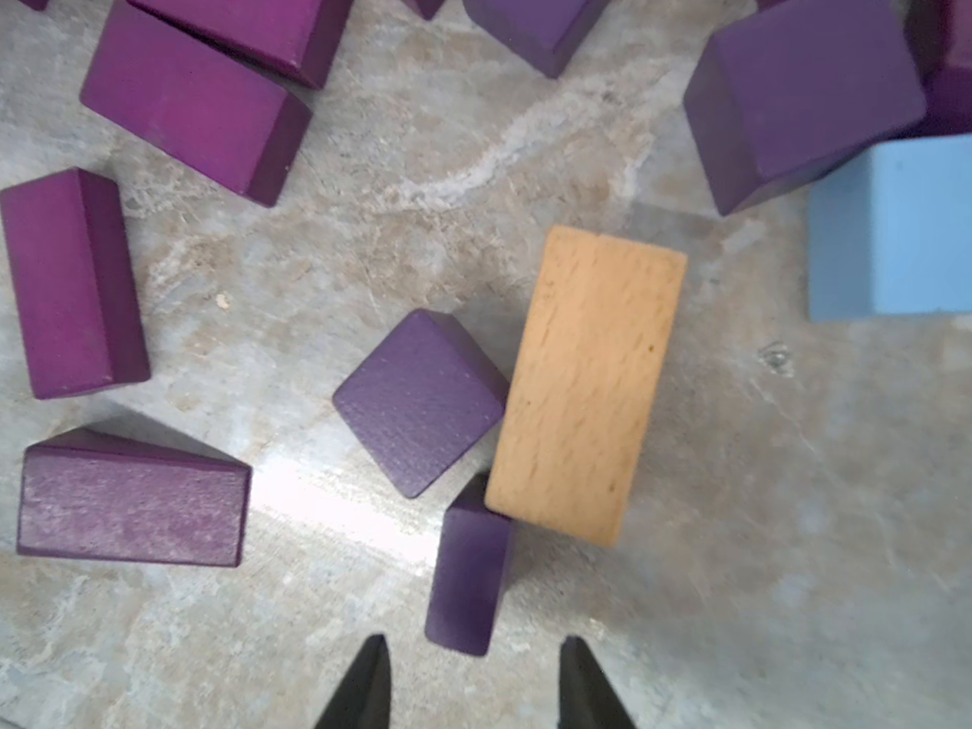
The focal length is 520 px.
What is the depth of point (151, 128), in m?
0.16
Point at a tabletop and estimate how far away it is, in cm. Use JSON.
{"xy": [901, 548], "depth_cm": 14.7}
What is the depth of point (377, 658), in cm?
8.8
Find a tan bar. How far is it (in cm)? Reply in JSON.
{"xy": [586, 387], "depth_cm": 12.8}
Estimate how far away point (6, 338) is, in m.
0.19
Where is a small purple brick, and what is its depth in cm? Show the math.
Pixel: (467, 571)
Edge pixels: (438, 555), (506, 569)
Apparent size = √((506 - 438)² + (569 - 555)²) = 69 px
Real size ≈ 1.8 cm
Depth = focal length · real size / apparent size = 520 · 1.8 / 69 = 13.6 cm
